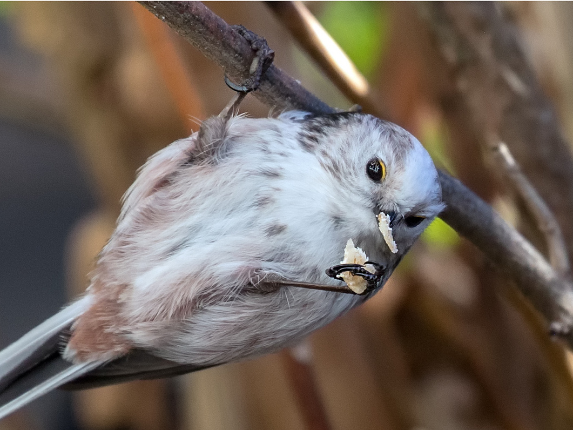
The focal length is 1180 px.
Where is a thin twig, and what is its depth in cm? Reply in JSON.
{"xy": [534, 208], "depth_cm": 20.3}
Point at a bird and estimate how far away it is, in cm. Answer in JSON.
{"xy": [174, 287], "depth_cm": 19.4}
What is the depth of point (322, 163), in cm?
20.2
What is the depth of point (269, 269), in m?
0.190
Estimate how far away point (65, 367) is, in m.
0.203
